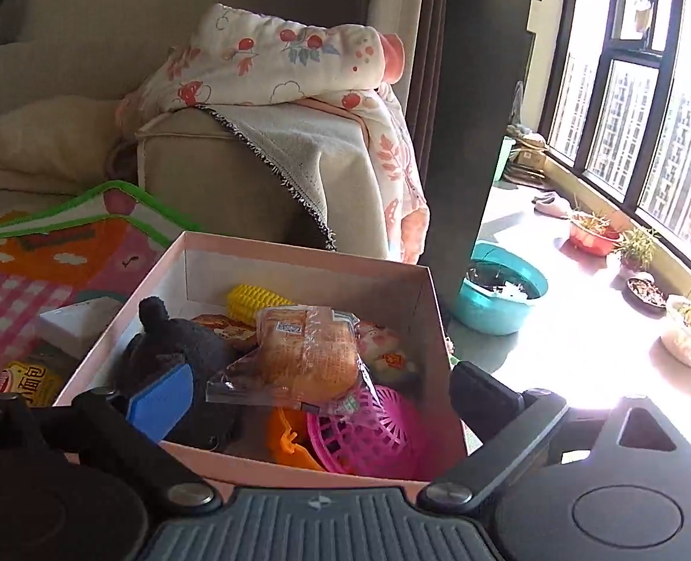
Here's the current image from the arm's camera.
(1) Does point column 4, row 407 lie farther from the camera than point column 594, row 353? Answer yes or no.
Solution: no
(2) Say whether point column 604, row 132 is located less than 580cm from the camera that shot this. Answer yes or no.
Solution: yes
(3) Which is nearest the camera out of point column 354, row 446 and point column 388, row 155?
Solution: point column 354, row 446
(4) Range to point column 34, row 37? I need it in cm. Digits only.
Solution: 96.8
(5) So how far away from us is point column 530, row 58 in this picture? I need it in cm. Digits only.
Solution: 306.3
(6) Give the 3D distance separating point column 594, row 353 and point column 604, row 132. I need it in cm. Digits only.
Solution: 199.3
